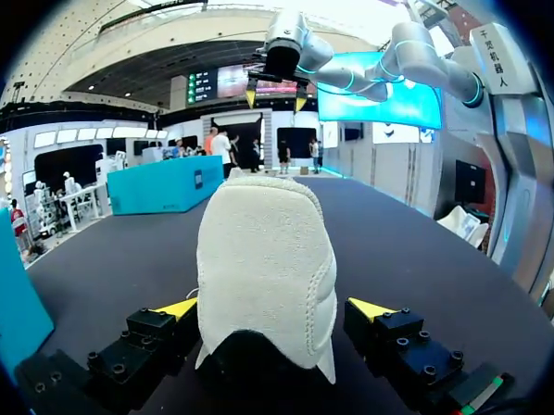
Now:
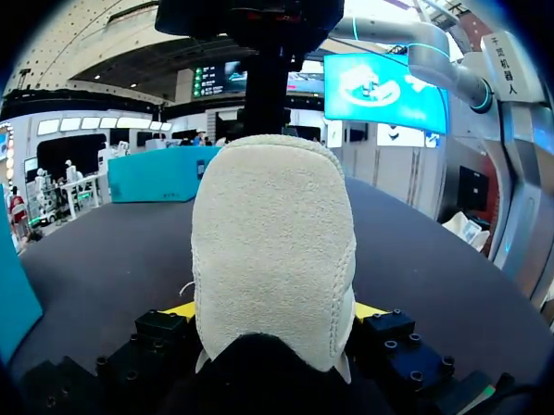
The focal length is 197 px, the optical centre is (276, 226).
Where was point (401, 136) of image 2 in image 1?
[396, 133]
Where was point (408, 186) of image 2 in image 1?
[405, 182]
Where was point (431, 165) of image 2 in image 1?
[427, 160]
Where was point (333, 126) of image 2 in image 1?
[328, 126]
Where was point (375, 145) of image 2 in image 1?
[371, 143]
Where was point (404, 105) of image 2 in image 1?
[397, 102]
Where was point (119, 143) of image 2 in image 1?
[117, 153]
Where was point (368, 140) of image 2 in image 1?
[364, 138]
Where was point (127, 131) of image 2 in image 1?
[123, 140]
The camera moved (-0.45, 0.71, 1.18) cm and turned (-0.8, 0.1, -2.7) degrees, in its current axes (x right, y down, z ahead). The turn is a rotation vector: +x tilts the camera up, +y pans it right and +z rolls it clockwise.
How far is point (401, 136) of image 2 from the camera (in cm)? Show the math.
Same point in image 1: (396, 133)
Lens distortion: too large to triangulate
Depth ≈ 317.3 cm
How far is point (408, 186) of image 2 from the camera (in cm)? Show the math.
Same point in image 1: (405, 182)
Lens distortion: too large to triangulate
Depth ≈ 316.9 cm
